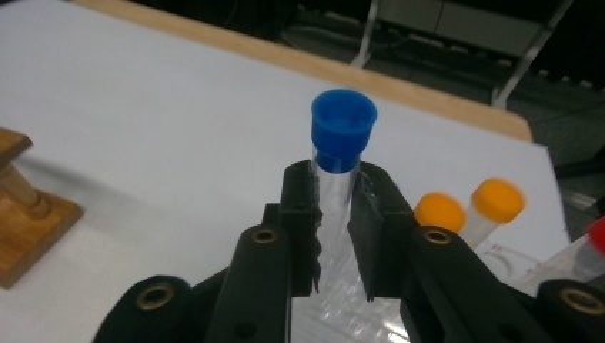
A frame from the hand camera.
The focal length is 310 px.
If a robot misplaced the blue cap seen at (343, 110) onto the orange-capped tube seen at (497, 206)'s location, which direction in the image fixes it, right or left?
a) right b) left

b

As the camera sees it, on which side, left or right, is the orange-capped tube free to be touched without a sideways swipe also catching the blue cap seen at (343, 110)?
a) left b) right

b

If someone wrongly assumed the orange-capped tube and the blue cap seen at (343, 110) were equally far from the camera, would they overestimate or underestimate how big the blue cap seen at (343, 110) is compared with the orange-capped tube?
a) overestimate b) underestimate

a

